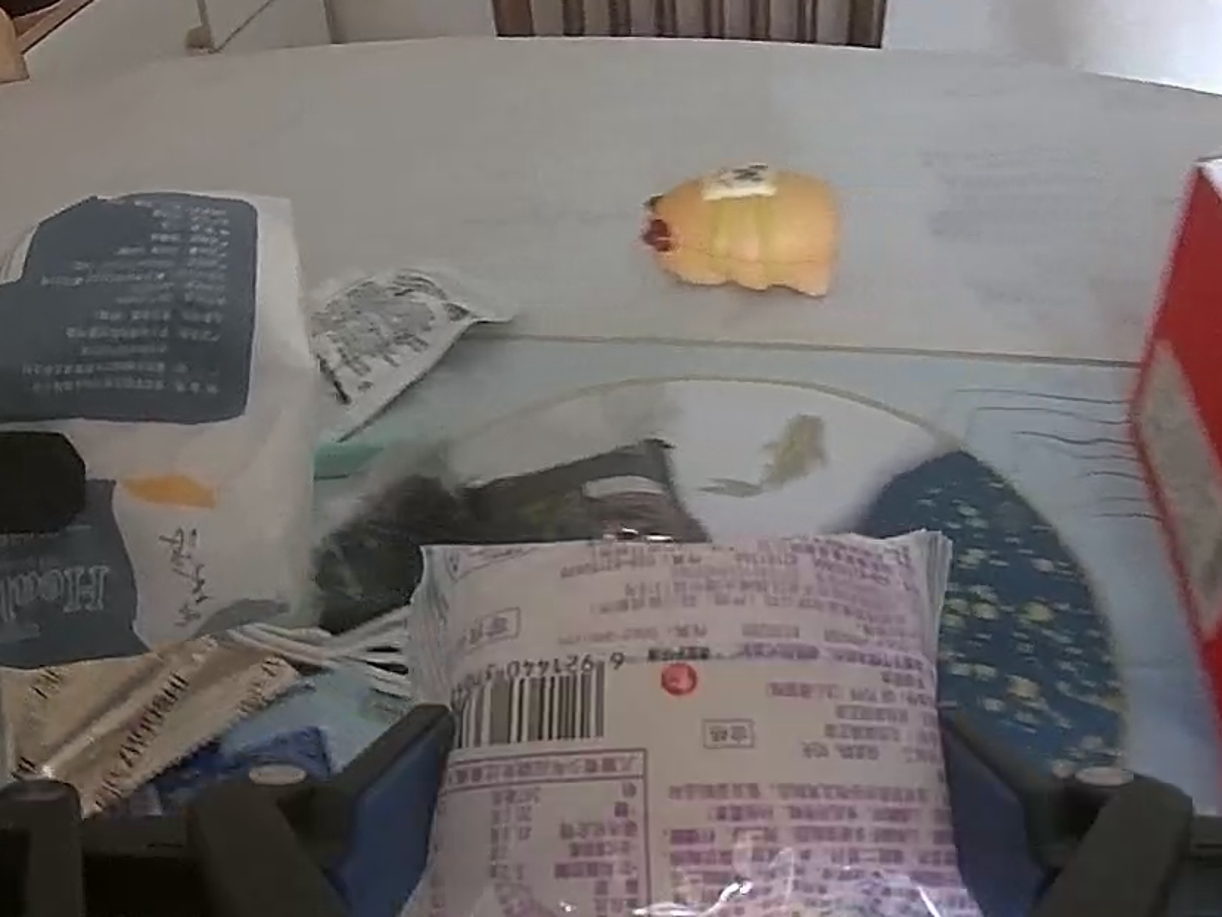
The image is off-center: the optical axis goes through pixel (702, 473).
Operator: Report the vector from the camera to the yellow toy as three numbers in inches, with axes x right, y down, z forward.
Robot: (0.9, -3.5, 16.1)
Operator: Compute the position of the silver wrapper relative to the camera in inches. Axis convention: x right, y down, z forward.
Robot: (-5.9, 2.6, 10.2)
